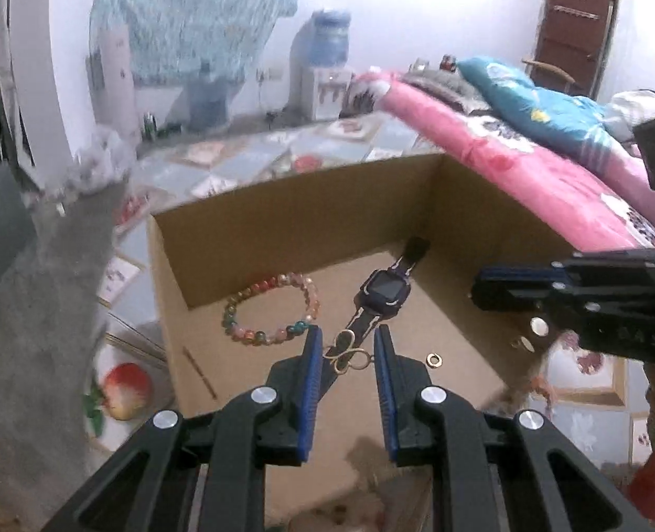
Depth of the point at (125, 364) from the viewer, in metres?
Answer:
0.241m
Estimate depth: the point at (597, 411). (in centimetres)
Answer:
20.9cm
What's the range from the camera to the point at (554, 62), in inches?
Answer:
77.8in
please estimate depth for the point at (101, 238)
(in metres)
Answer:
1.055m
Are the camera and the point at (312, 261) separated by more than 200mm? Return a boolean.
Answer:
true
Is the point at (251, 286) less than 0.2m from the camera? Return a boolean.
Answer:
false
